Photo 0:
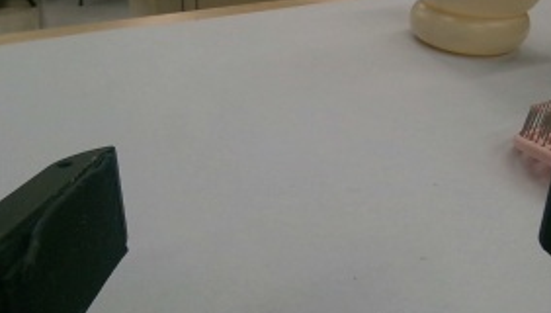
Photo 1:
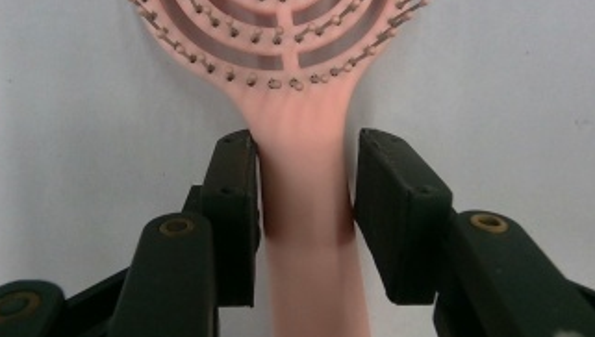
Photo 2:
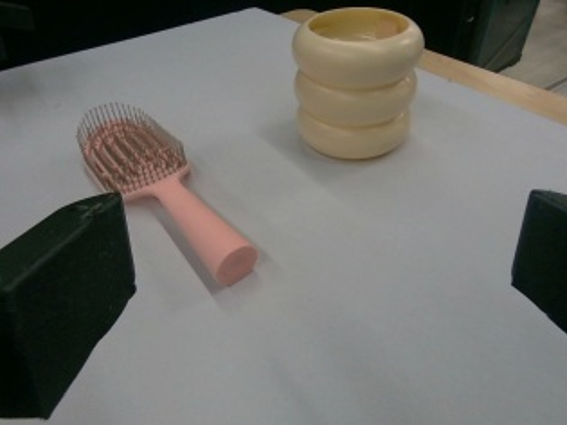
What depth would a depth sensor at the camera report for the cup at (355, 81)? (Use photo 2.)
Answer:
28.5 cm.
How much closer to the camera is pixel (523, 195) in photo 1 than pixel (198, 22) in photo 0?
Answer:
30.6 cm.
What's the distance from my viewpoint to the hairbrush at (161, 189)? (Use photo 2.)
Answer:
29.2 cm.
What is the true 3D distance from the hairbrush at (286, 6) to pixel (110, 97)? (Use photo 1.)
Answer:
5.6 cm.
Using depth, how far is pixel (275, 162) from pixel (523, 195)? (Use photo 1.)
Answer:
8.3 cm.
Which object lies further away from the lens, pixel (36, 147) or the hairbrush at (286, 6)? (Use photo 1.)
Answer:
Pixel (36, 147).
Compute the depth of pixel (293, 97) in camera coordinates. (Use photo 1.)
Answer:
8.6 cm.
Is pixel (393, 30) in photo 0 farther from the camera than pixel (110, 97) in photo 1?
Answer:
Yes.
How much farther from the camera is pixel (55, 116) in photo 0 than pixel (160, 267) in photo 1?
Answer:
21.5 cm.
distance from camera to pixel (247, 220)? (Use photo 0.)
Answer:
19.7 cm.
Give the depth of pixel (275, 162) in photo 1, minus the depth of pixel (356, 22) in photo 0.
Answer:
-34.6 cm.
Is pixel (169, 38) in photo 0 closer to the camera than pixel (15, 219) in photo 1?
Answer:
No.
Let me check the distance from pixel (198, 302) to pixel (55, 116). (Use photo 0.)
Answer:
18.0 cm.
